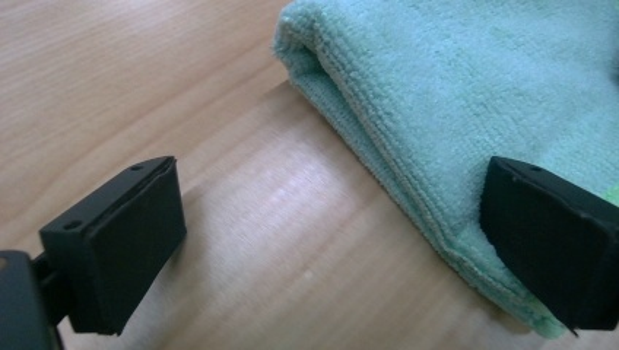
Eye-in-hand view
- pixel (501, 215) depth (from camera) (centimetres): 8.1
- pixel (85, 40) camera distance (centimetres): 12.4
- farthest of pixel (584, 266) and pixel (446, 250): pixel (446, 250)
